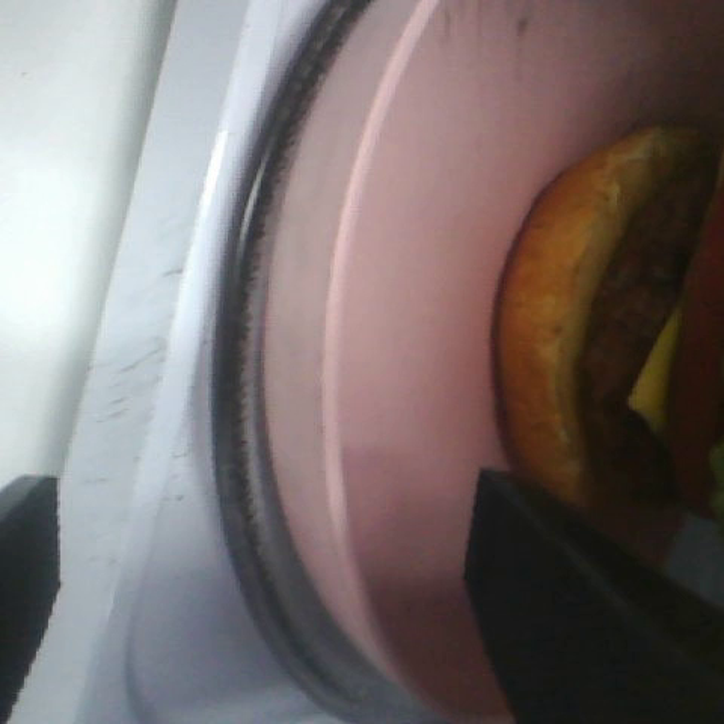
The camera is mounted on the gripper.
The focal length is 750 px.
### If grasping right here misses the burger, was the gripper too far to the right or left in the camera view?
Left.

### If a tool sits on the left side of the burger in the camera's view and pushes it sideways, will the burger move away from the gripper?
Yes.

